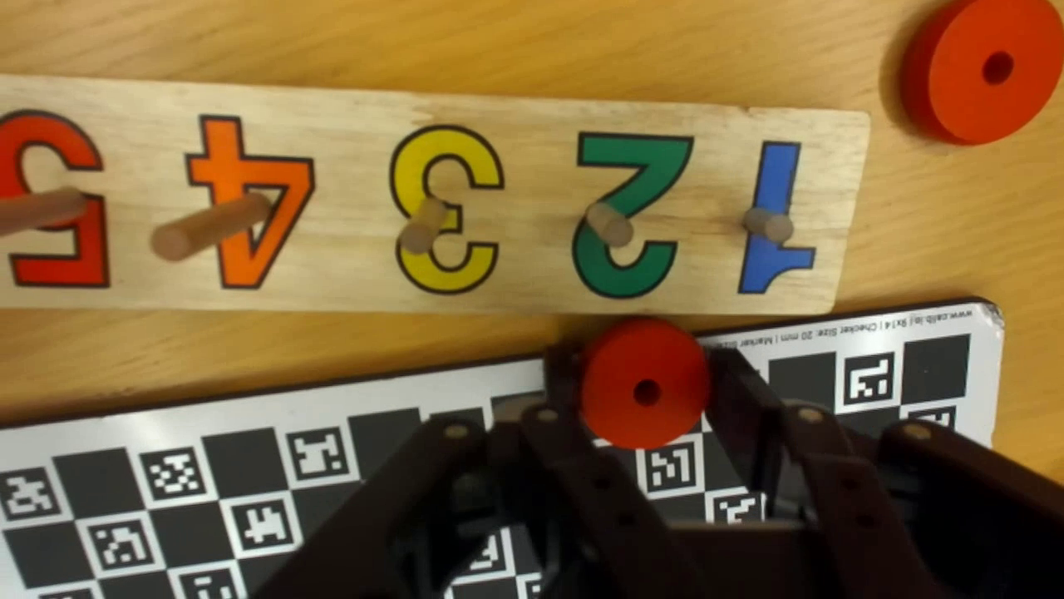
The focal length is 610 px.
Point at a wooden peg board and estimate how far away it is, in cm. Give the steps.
Position in the image: (160, 146)
Edge pixels: (430, 311), (434, 95)
Size in pixels = √((434 − 430)² + (311 − 95)²) = 216 px
Physical size ≈ 5.2 cm
Depth = focal length × physical size / size in pixels = 610 × 5.2 / 216 = 14.7 cm
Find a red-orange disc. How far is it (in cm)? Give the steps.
Position in the image: (644, 385)
Edge pixels: (645, 319), (645, 448)
Size in pixels = 448 − 319 = 129 px
Physical size ≈ 3.6 cm
Depth = focal length × physical size / size in pixels = 610 × 3.6 / 129 = 17.0 cm
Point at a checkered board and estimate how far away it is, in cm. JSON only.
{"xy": [164, 500], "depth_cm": 17.3}
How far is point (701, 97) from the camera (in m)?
0.15
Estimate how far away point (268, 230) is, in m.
0.15
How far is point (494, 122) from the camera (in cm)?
14.2
